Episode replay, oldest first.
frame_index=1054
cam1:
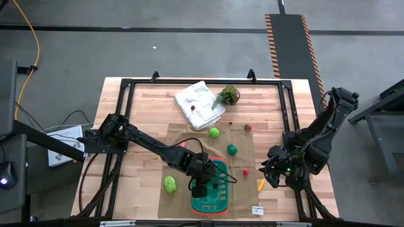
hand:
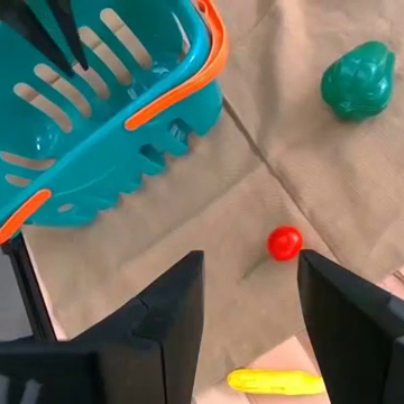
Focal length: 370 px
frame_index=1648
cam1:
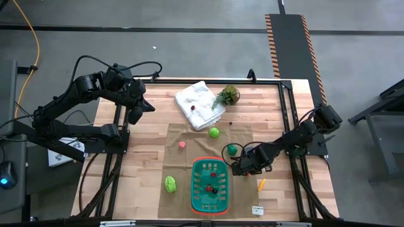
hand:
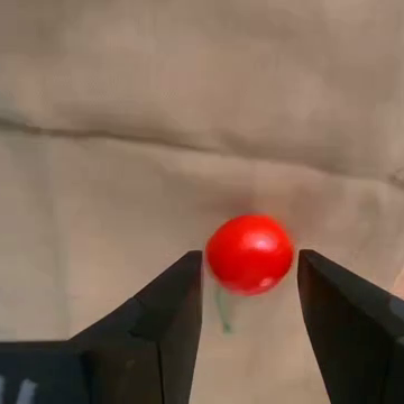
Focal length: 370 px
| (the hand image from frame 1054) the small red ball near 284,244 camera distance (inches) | 10.0 |
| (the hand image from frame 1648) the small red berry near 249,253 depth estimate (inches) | 4.0 |
